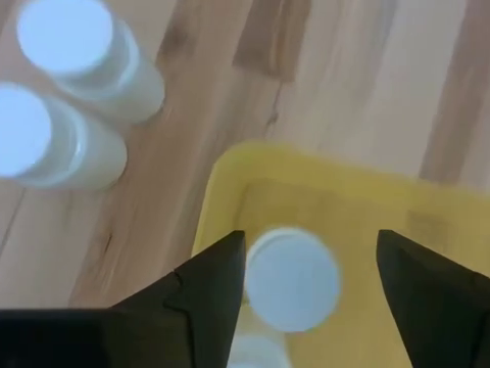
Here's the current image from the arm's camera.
(1) my fingertips and the shallow yellow translucent plastic basket at column 276, row 187, less than 20 cm apart?
Solution: Yes
(2) Looking down the gripper's axis, how far ahead of the tips is the bottle at column 77, row 41? No need to be exact.
Solution: 4 cm
(3) am I lined up on the bottle at column 77, row 41 to within 5 cm
Solution: No
